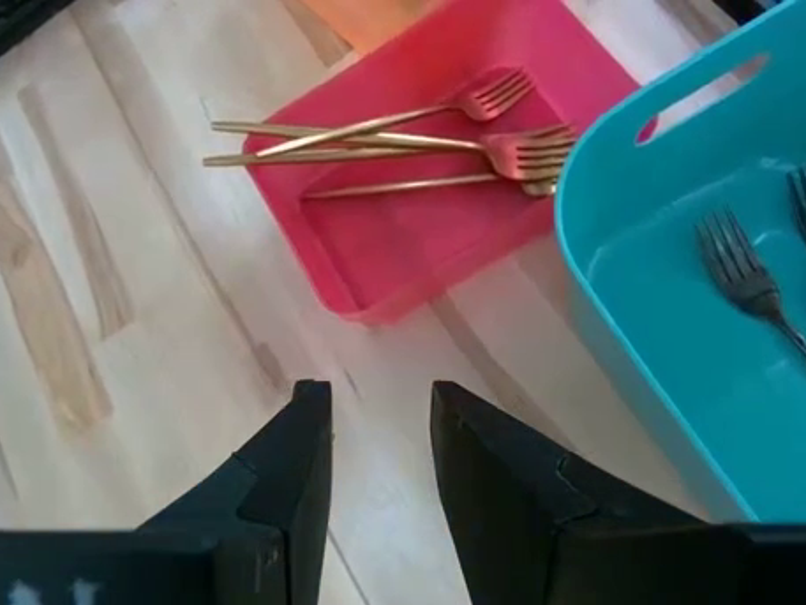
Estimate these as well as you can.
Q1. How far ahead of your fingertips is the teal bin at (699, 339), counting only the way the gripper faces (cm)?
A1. 17.9

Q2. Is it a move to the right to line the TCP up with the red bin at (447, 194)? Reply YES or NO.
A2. YES

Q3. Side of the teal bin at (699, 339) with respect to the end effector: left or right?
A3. right

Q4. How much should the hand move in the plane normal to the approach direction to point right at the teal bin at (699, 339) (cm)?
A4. 17.8 to the right, then 6.2 down

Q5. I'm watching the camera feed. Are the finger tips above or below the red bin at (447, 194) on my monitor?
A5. below

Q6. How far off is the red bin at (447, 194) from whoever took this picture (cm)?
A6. 35.3

